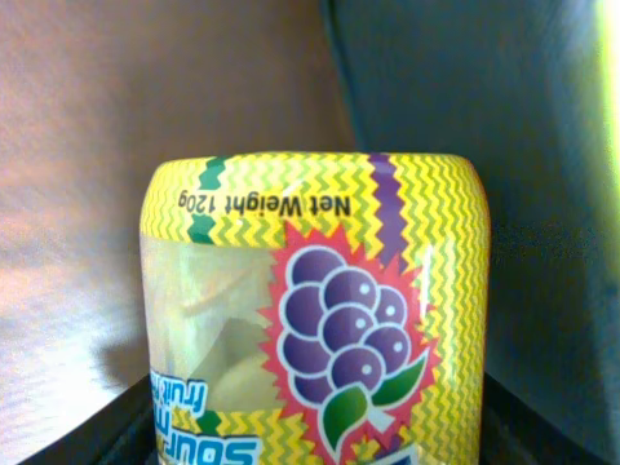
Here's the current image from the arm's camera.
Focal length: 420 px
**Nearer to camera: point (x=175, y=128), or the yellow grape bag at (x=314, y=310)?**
The yellow grape bag at (x=314, y=310)

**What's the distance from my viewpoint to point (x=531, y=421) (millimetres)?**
65 mm

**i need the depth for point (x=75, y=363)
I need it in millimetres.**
126 mm

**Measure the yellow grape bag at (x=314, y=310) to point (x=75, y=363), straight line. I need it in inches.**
4.0 in

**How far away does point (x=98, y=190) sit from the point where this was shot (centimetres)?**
12.1 cm

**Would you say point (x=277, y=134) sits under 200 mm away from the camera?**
Yep

